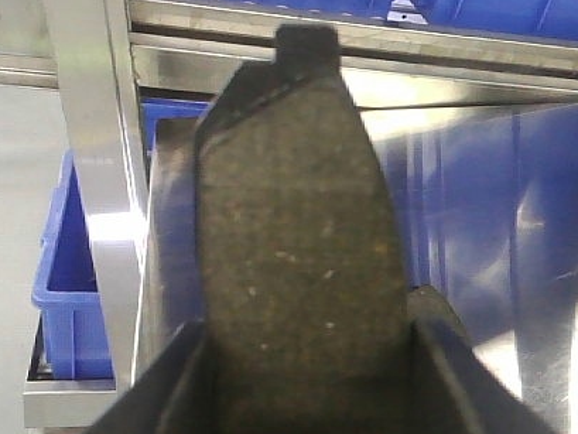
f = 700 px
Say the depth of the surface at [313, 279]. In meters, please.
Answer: That's 0.105 m.
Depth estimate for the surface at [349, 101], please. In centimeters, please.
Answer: Depth: 10.8 cm.
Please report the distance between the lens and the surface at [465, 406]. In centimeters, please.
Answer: About 8.8 cm.
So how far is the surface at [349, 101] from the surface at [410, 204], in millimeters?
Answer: roughly 453 mm
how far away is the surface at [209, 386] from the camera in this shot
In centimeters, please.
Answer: I'd say 10.6 cm.
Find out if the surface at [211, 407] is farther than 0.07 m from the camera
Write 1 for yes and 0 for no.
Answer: 1
